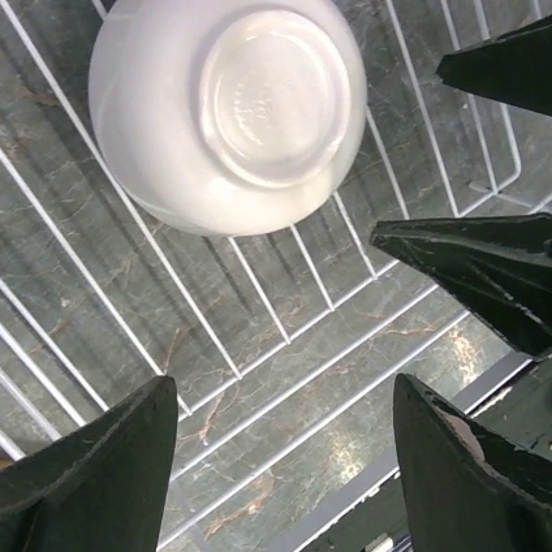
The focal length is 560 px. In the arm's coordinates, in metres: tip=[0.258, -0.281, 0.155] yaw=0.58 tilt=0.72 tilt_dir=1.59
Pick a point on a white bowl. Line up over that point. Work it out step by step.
White bowl: at (229, 77)
Going straight down, the gripper lands at: (161, 276)
Offset right in the picture ≈ 0.010 m
Offset up in the picture ≈ 0.083 m
Picture right, in the arm's axes = (cos(yaw), sin(yaw)) = (cos(0.58), sin(0.58)) = (0.836, 0.548)
Picture up, in the arm's axes = (-sin(yaw), cos(yaw)) = (-0.548, 0.836)
Move = offset right × picture right + offset up × picture up = 0.010 × (0.836, 0.548) + 0.083 × (-0.548, 0.836) = (-0.037, 0.075) m
New position = tip + move = (0.258, -0.281) + (-0.037, 0.075) = (0.221, -0.206) m
Distance to move = √((-0.037)² + 0.075²) = 0.084 m
Lined up already (within 0.02 m)? 0.084 ≥ 0.02, so no
